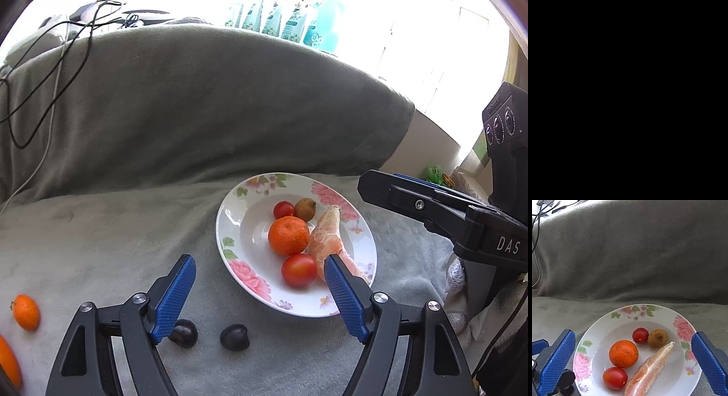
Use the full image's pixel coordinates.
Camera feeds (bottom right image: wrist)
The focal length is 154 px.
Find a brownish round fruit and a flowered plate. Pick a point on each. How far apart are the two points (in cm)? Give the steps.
Brownish round fruit: at (657, 337), depth ~ 20.2 cm
Flowered plate: at (683, 329), depth ~ 20.4 cm
Offset across the image ~ 3.9 cm
Depth offset = 20.4 - 20.2 = 0.2 cm
Total distance = sqrt(offset across the image**2 + depth offset**2) = sqrt(3.9**2 + 0.2**2) = 3.9 cm
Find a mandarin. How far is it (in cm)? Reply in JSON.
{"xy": [624, 354], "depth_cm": 18.4}
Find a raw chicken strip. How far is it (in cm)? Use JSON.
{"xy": [646, 379], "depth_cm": 15.4}
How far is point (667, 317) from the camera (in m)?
0.227
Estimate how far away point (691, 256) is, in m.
0.226
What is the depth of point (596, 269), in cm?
30.6
